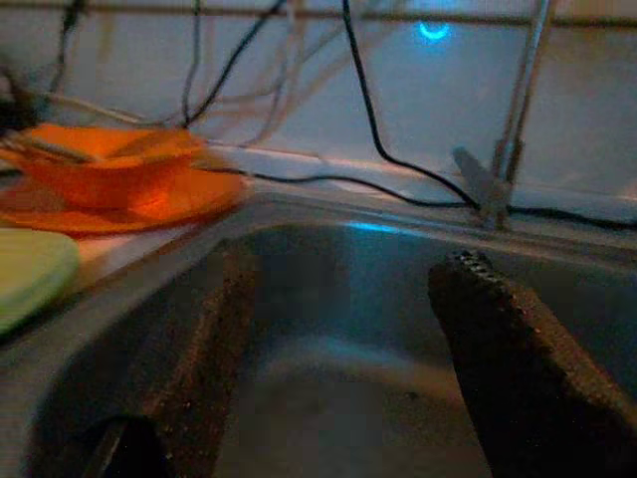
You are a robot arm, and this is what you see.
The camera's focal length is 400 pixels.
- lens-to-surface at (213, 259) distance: 3 inches
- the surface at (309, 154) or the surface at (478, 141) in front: the surface at (478, 141)
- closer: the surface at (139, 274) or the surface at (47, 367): the surface at (47, 367)
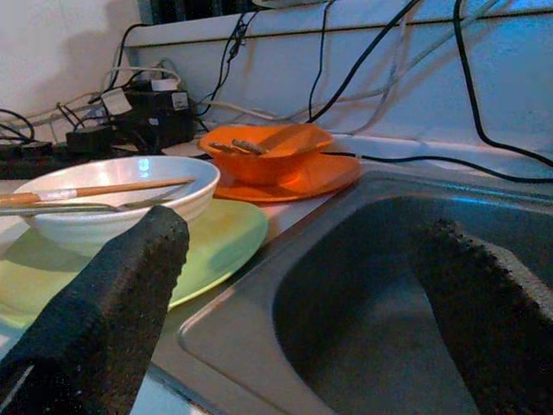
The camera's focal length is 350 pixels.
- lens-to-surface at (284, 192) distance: 17 inches
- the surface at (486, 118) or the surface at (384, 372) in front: the surface at (384, 372)
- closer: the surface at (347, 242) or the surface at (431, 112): the surface at (347, 242)
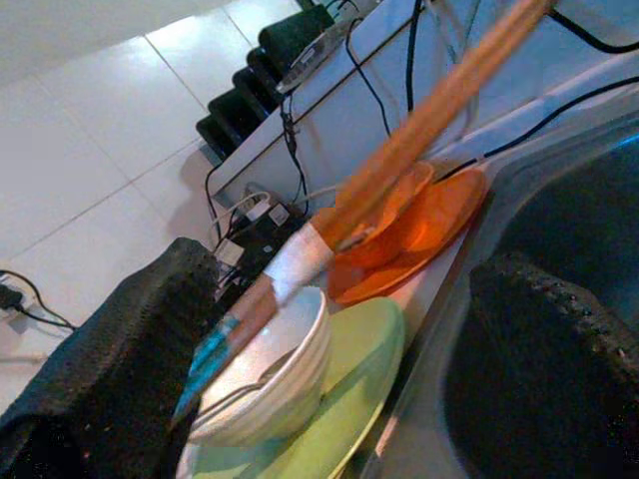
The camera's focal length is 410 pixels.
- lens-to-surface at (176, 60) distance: 38 inches
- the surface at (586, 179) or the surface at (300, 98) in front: the surface at (586, 179)
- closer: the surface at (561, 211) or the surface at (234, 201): the surface at (561, 211)
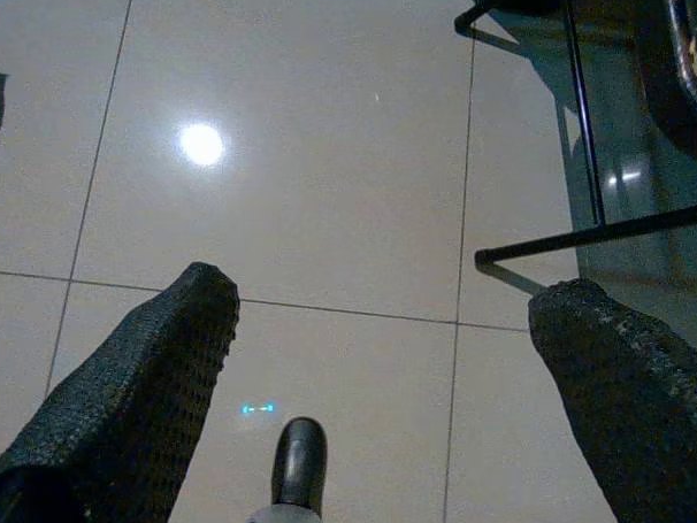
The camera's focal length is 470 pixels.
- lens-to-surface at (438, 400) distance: 26 inches
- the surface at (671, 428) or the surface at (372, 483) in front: the surface at (671, 428)
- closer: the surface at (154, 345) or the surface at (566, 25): the surface at (154, 345)
